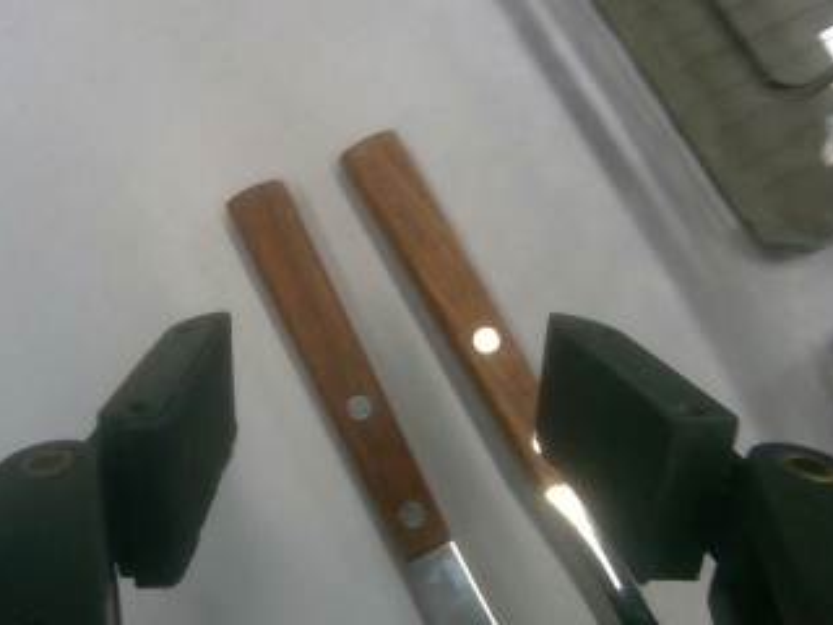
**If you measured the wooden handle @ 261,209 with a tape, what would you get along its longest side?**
9.7 cm.

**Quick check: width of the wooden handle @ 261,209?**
1.4 cm.

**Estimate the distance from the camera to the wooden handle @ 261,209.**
14.3 cm.

